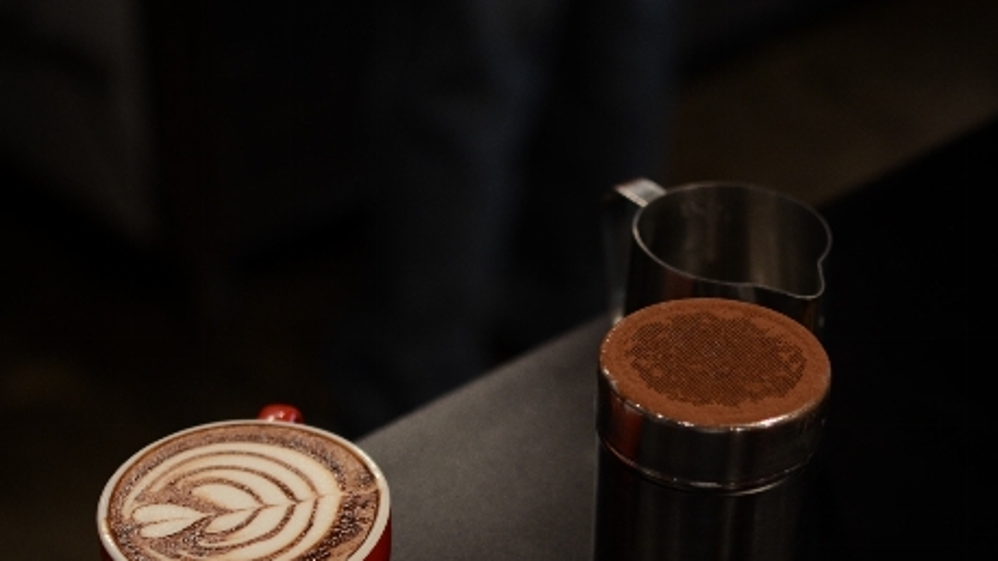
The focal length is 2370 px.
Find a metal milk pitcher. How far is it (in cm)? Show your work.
Location: (714, 248)
Endpoints: (605, 233), (822, 259)
Size in pixels = √((822 − 605)² + (259 − 233)²) = 219 px
Physical size ≈ 8.1 cm
Distance = focal length × physical size ÷ size in pixels = 2370 × 8.1 ÷ 219 = 87.7 cm
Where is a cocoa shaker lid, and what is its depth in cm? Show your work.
Location: (712, 392)
Endpoints: (599, 383), (825, 401)
Size in pixels = √((825 − 599)² + (401 − 383)²) = 227 px
Physical size ≈ 7.2 cm
Distance = focal length × physical size ÷ size in pixels = 2370 × 7.2 ÷ 227 = 75.2 cm
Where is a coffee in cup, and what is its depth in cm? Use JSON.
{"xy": [246, 549], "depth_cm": 75.1}
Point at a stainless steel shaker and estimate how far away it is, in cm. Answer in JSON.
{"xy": [705, 477], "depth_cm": 74.1}
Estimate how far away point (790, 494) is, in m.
0.762
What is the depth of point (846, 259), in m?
1.027
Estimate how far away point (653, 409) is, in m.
0.739
